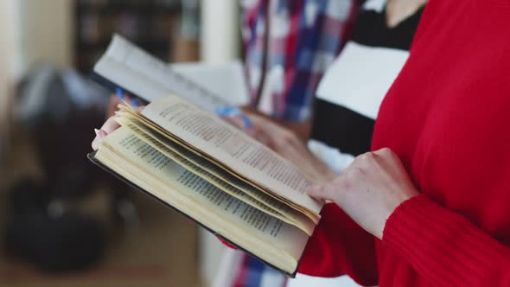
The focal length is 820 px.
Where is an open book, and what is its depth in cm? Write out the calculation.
Position in the image: (215, 177)
Edge pixels: (117, 120), (310, 234)
Size in pixels = sqrt((310 - 117)^2 + (234 - 120)^2) = 224 px
Physical size: about 19.5 cm
Depth = focal length * physical size / size in pixels = 820 * 19.5 / 224 = 71.4 cm
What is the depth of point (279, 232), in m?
0.72
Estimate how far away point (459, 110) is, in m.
0.67
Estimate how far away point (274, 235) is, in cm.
70.7
